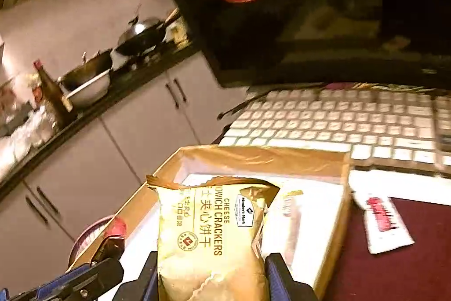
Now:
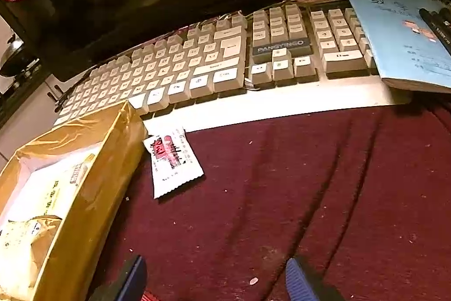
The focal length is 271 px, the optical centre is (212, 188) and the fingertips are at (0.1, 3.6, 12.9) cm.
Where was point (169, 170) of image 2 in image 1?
[384, 231]
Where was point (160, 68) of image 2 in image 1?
[359, 122]
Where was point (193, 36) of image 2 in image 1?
[387, 100]
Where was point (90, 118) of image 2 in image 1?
[294, 151]
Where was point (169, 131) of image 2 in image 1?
[376, 192]
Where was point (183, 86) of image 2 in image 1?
[389, 152]
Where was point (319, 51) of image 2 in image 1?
out of view
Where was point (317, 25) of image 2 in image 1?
out of view
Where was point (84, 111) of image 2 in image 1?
[270, 135]
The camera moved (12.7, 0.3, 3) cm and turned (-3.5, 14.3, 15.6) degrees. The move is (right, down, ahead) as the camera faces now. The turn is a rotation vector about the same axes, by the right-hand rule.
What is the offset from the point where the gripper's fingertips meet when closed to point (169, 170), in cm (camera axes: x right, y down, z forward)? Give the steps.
Same point in image 1: (384, 231)
Lens distortion: too large to triangulate
Estimated depth ≈ 19.1 cm
Right of the camera = (x - centre x) × depth / focal length = (169 - 212) × 19.1 / 271 = -3.0 cm
Down from the camera = (y - centre y) × depth / focal length = (170 - 188) × 19.1 / 271 = -1.3 cm
From the fingertips = (right, down, depth) - fingertips = (-3.0, -1.3, 19.1) - (0.1, 3.6, 12.9) = (-3.1, -4.9, 6.2) cm
Between the fingers? no
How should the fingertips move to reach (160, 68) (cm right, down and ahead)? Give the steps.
Same point in image 1: (359, 122)
Lens distortion: too large to triangulate
Estimated depth ≈ 27.2 cm
Right of the camera ≈ -5.8 cm
Down from the camera ≈ -13.1 cm
From the fingertips = (right, down, depth) - fingertips = (-5.8, -13.1, 27.2) - (0.1, 3.6, 12.9) = (-5.9, -16.7, 14.3) cm
Between the fingers? no
